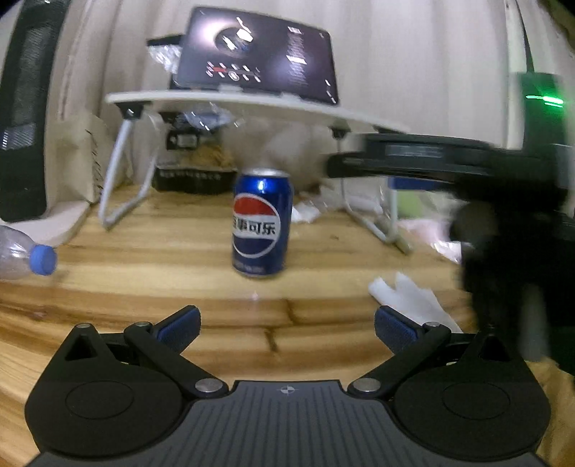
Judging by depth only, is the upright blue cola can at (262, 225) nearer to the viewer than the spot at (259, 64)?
Yes.
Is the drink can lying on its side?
No, it isn't.
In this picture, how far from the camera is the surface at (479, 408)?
4.2 centimetres.
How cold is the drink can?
Can't tell from a photo.
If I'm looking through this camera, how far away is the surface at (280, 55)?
33.6 centimetres.
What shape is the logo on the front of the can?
The logo on the can is round.
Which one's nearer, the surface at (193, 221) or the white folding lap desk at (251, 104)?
The white folding lap desk at (251, 104).
